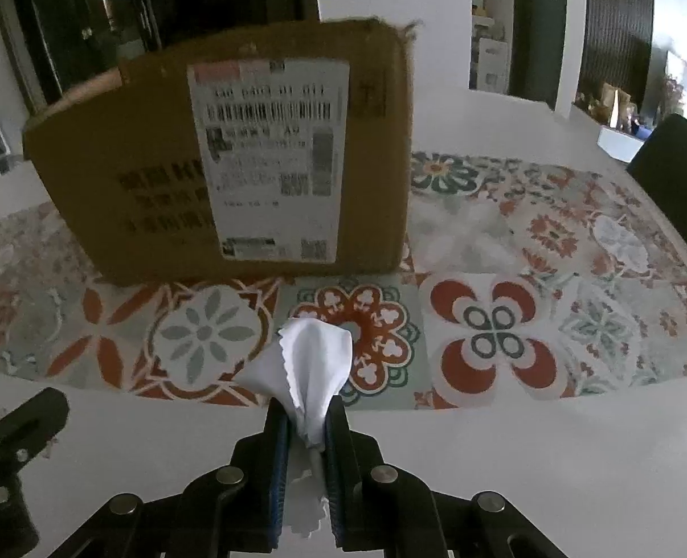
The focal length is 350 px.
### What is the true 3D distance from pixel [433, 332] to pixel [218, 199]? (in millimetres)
148

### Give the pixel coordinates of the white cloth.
[311, 373]

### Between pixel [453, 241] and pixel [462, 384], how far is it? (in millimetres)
120

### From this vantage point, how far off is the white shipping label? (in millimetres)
173

